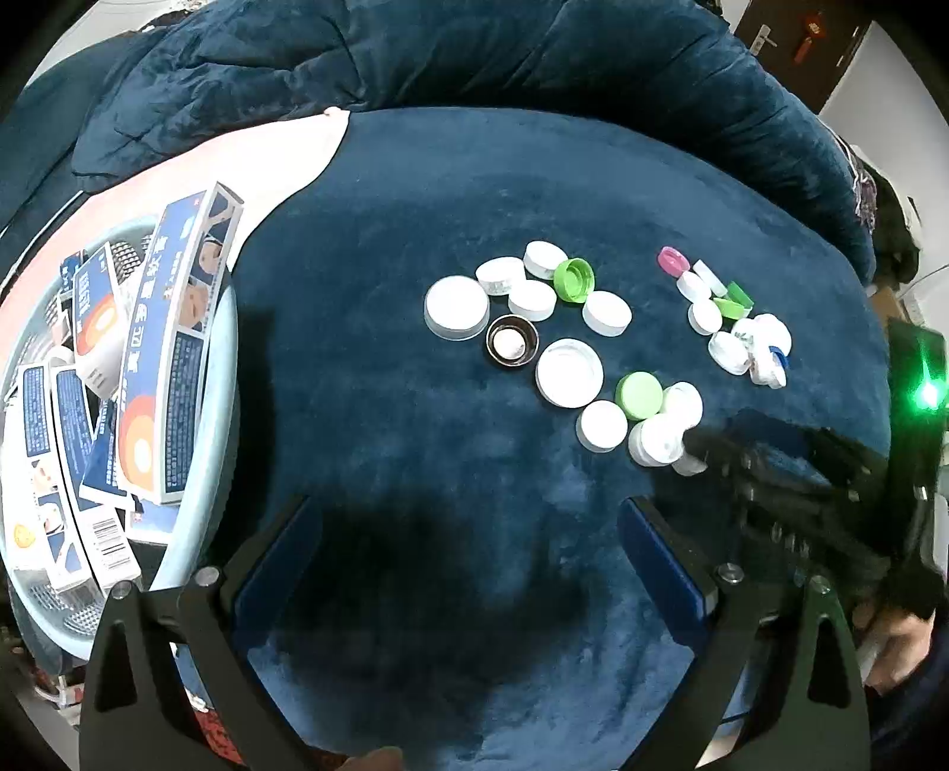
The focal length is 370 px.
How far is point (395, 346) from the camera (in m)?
0.220
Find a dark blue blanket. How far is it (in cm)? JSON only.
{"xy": [469, 619], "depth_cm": 16.4}
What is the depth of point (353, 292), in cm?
23.3
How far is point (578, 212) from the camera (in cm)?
30.5
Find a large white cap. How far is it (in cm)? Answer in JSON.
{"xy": [456, 300], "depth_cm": 21.9}
